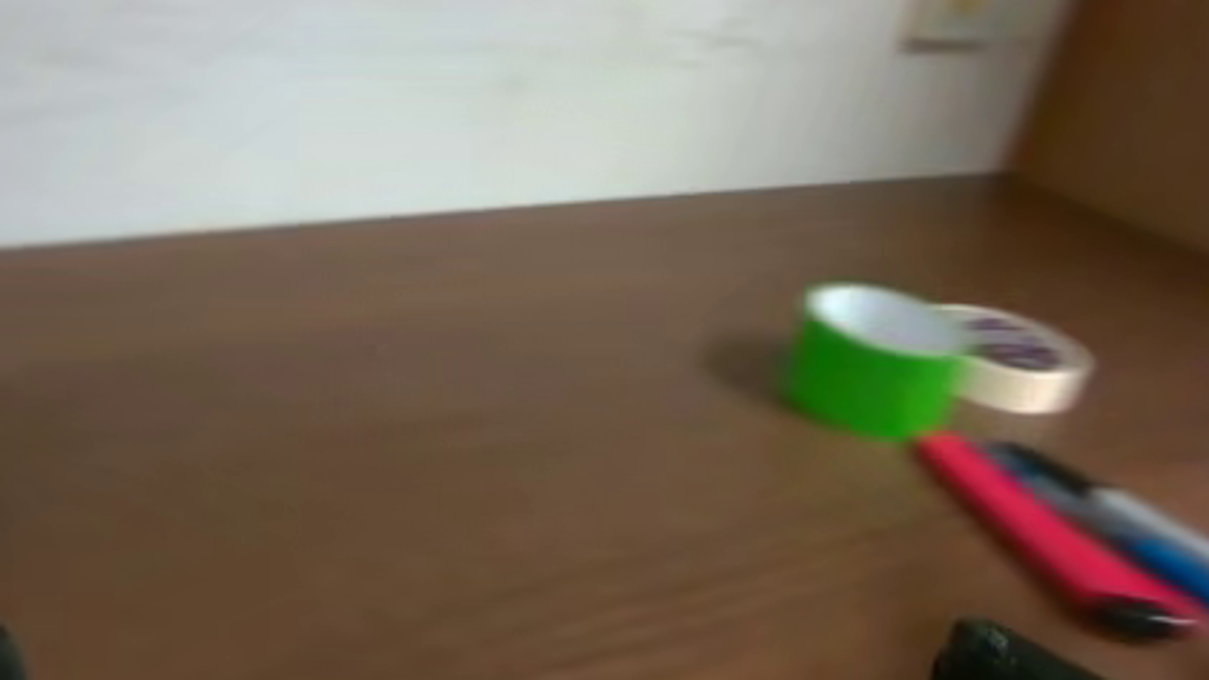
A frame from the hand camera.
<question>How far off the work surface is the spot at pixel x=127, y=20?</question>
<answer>13.6 cm</answer>
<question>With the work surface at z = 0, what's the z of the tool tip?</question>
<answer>17.9 cm</answer>
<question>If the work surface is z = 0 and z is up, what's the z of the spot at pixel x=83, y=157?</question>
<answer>5.5 cm</answer>
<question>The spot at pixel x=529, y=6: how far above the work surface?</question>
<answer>14.7 cm</answer>
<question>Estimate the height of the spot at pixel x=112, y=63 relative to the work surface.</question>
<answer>11.1 cm</answer>
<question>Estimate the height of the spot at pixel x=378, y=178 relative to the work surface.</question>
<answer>2.7 cm</answer>
